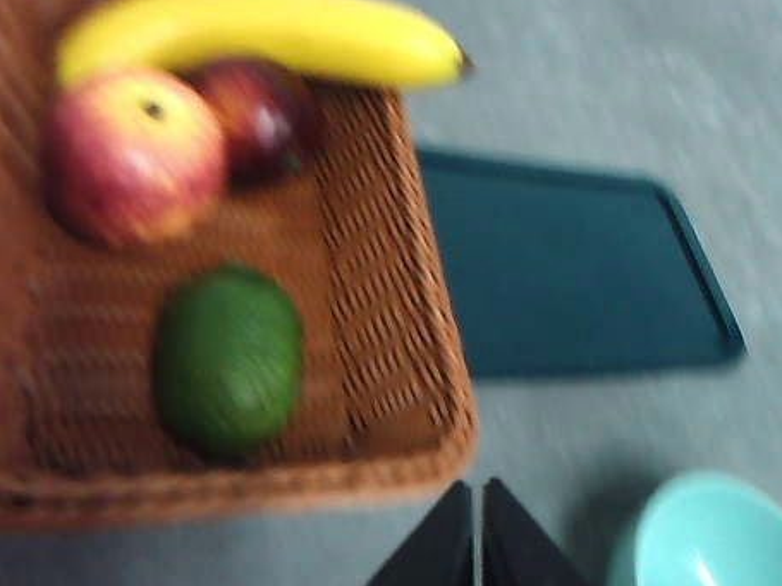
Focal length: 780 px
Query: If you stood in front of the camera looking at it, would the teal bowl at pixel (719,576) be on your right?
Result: no
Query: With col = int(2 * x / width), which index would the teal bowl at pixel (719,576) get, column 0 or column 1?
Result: column 1
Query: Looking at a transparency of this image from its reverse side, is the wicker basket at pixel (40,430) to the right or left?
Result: right
